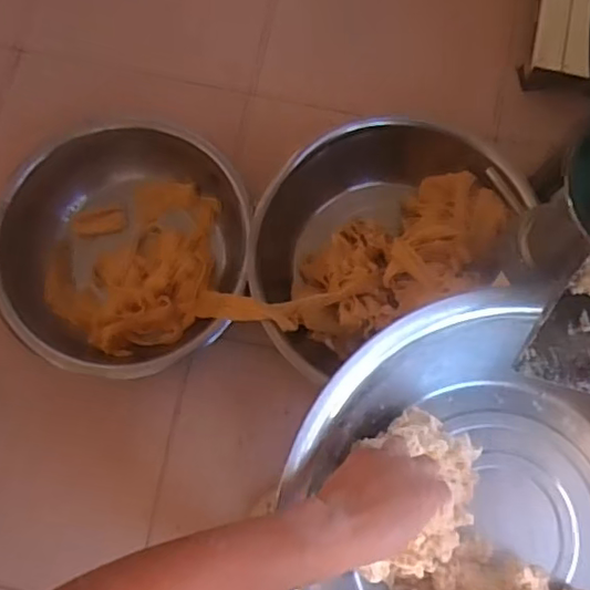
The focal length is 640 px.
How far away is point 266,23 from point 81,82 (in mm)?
485

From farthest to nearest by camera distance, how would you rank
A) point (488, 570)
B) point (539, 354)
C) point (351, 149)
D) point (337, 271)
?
point (351, 149), point (337, 271), point (488, 570), point (539, 354)

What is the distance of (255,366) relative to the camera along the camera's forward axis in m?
1.495

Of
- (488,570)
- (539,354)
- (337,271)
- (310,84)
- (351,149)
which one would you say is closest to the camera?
(539,354)

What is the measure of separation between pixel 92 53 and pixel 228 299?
790 mm

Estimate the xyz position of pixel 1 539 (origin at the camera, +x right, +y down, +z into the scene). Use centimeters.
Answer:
(-66.3, 55.2, 145.9)

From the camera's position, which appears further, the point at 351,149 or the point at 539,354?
the point at 351,149

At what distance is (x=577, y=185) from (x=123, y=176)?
110.8 cm

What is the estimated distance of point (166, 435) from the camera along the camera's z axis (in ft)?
4.647

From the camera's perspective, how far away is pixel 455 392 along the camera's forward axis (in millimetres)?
715

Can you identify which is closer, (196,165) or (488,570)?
(488,570)

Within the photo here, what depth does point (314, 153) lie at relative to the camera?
50.78 inches

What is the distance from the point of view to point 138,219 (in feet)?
4.947

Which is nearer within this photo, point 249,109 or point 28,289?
point 28,289

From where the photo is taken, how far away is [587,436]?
0.705 metres

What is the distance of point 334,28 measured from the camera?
1724mm

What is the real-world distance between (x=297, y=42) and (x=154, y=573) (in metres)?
1.508

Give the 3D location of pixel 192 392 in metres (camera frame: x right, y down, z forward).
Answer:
(-0.229, 0.217, 1.430)

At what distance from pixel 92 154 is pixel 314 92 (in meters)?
0.667

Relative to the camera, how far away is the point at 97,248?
1487 millimetres

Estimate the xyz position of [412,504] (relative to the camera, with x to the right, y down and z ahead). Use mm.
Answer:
(92, 165, 509)

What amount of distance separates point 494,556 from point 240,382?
89.8cm

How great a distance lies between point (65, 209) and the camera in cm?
140.0
